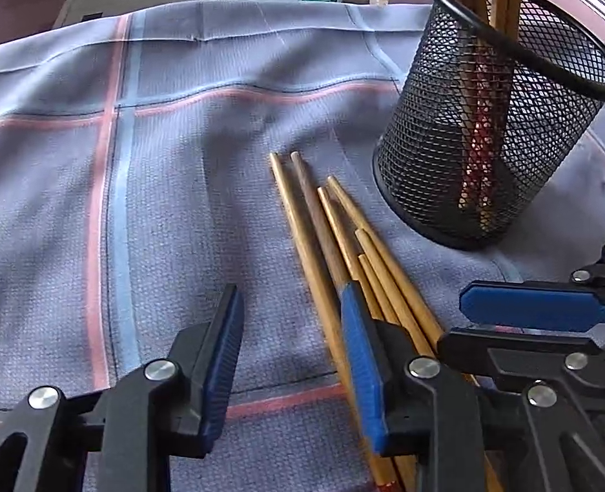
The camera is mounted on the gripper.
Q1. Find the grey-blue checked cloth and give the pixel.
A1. x=31, y=195

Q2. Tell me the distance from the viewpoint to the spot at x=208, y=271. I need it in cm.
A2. 14.7 centimetres

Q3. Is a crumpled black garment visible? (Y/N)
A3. N

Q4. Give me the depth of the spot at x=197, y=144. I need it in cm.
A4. 17.6 centimetres

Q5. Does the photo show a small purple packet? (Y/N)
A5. N

